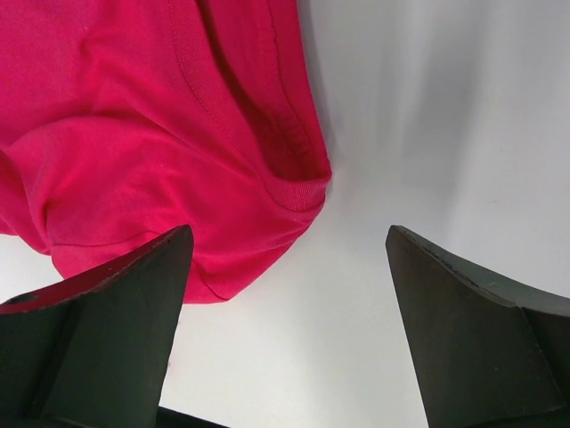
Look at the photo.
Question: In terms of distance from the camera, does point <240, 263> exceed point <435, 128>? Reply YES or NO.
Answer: YES.

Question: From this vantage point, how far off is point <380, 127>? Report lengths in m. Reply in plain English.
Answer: I'd say 0.181 meters.

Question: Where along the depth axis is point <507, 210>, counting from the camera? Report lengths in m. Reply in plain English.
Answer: About 0.175 meters.

